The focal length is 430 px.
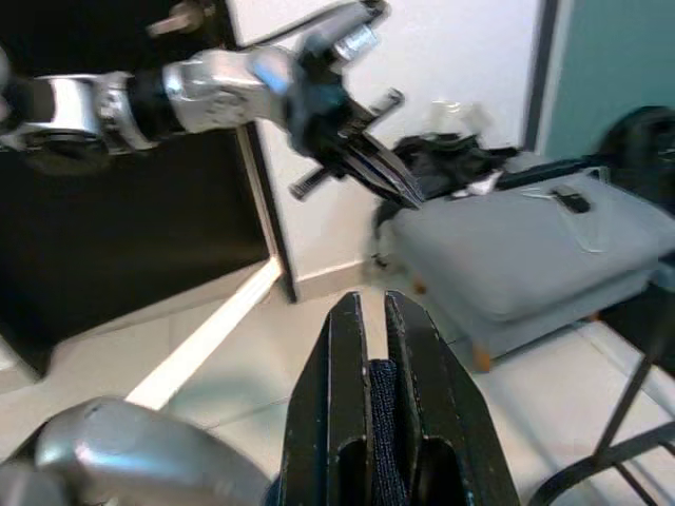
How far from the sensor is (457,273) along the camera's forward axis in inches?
35.35

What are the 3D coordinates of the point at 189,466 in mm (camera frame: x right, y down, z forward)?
(-132, 196, 373)

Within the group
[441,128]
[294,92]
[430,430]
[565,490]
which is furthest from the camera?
[441,128]

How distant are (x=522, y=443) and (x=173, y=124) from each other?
0.934 m

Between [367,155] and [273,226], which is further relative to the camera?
[273,226]

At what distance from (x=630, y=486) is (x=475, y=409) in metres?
1.030

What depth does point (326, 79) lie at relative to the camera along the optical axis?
31.5 cm

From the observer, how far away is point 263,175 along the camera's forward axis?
1.114m

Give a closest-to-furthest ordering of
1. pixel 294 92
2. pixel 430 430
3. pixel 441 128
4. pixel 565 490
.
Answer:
pixel 430 430 < pixel 294 92 < pixel 565 490 < pixel 441 128

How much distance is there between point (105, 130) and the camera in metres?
0.354

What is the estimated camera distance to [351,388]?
0.071m

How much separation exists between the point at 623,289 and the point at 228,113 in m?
0.989

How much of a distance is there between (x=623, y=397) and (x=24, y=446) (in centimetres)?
79.4

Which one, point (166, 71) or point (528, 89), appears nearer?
point (166, 71)

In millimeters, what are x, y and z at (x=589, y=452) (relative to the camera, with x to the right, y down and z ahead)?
(528, 436, 883)

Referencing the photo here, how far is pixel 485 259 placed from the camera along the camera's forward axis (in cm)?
90.0

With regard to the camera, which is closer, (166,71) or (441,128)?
(166,71)

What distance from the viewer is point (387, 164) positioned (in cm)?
34.1

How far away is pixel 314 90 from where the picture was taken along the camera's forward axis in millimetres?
322

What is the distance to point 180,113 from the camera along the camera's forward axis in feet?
1.194

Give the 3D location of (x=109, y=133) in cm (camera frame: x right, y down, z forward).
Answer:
(-19.4, -9.6, 35.7)

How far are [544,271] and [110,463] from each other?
81.8 centimetres

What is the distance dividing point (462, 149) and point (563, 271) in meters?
0.383
